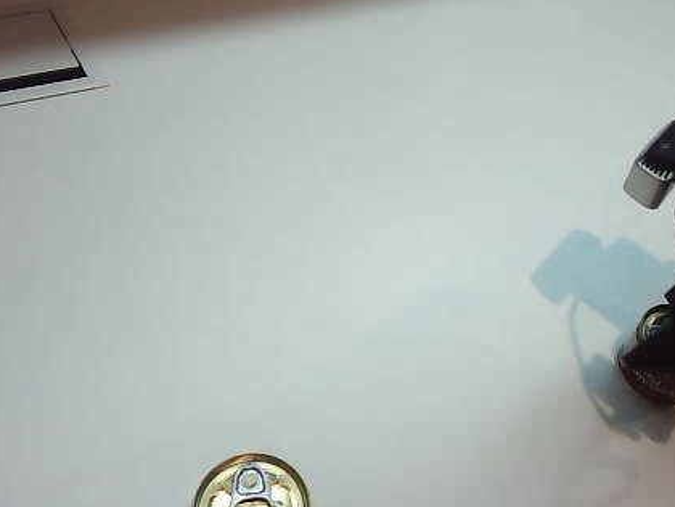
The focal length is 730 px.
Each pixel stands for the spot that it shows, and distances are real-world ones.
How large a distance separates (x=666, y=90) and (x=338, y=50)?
32.1cm

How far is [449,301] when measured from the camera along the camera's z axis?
0.485m

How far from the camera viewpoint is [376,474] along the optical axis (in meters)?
0.400

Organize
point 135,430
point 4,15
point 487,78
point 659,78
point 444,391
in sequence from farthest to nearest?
point 659,78 → point 487,78 → point 4,15 → point 444,391 → point 135,430

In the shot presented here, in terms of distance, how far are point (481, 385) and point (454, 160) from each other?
205mm

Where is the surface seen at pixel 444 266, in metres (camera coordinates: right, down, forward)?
(0.075, 0.009, 0.504)

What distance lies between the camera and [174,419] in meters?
0.406

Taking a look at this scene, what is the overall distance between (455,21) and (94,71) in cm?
34.1

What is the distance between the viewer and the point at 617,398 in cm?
45.4

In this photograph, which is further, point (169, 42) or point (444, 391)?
point (169, 42)

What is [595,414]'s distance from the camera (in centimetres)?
44.3

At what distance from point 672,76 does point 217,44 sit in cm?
44.3

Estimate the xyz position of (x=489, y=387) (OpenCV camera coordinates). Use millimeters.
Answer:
(94, 83, 446)

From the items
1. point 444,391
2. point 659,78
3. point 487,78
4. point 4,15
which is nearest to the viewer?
point 444,391

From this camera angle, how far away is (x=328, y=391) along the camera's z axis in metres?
0.429

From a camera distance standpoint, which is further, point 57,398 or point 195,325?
point 195,325

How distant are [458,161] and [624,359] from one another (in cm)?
20.7

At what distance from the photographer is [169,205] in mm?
504

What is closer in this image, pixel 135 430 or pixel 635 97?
pixel 135 430

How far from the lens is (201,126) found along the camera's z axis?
560mm

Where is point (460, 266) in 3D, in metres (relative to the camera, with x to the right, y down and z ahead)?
(0.086, 0.009, 0.506)

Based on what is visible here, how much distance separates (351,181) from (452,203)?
7.8 cm

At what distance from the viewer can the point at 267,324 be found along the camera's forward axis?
453 mm
